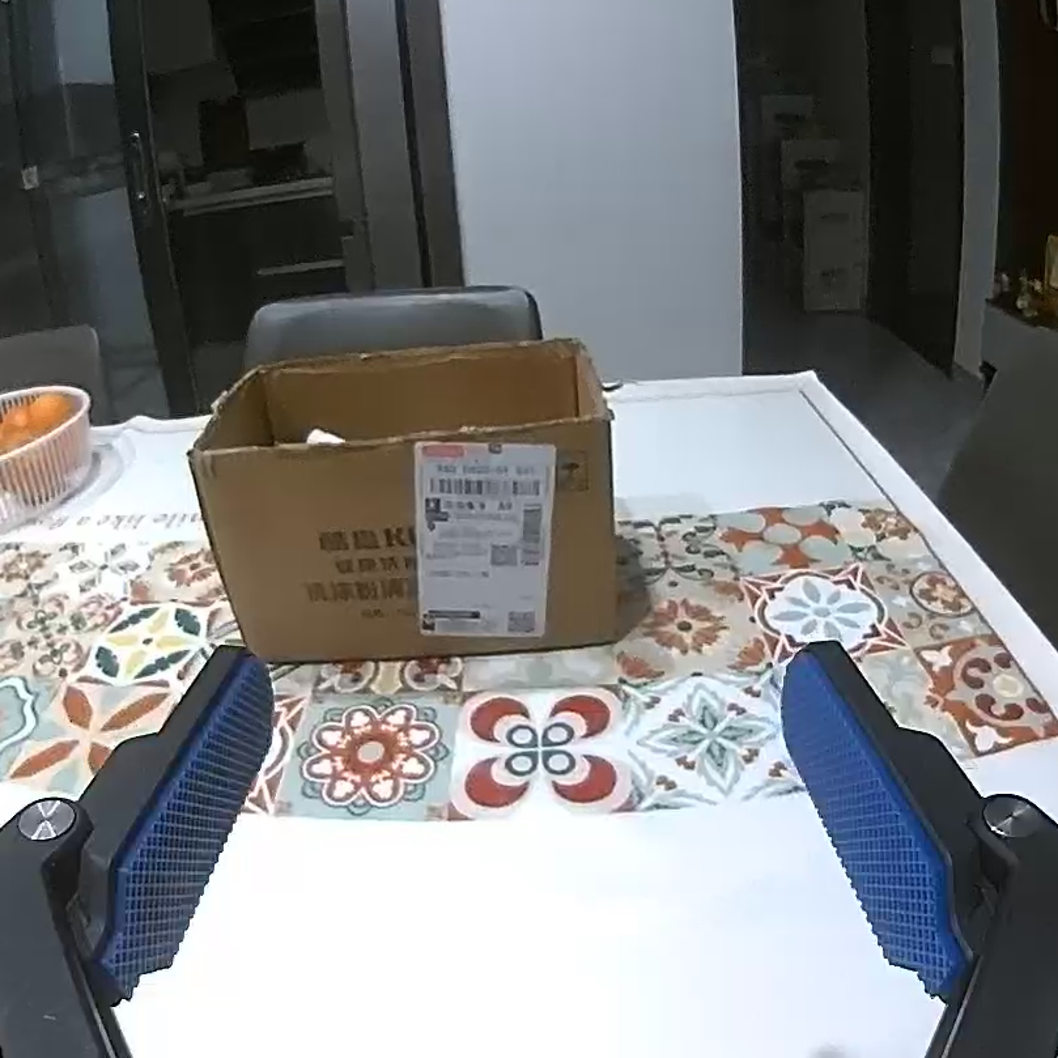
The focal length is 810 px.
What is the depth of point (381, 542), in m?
0.436
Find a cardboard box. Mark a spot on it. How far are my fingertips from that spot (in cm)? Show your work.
Where the fingertips would meet: at (531, 656), depth ≈ 12.9 cm
Cardboard box: at (464, 492), depth ≈ 42.5 cm
Forward = object depth - fingertip depth = 42.5 - 12.9 = 29.6 cm
Right of the fingertips ≈ -3.3 cm
Down from the fingertips ≈ -0.6 cm
Straight-line distance = sqrt(forward^2 + right^2 + down^2) = sqrt(29.6^2 + (-3.3)^2 + (-0.6)^2) = 29.8 cm
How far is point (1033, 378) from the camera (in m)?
0.586
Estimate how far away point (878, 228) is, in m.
3.332
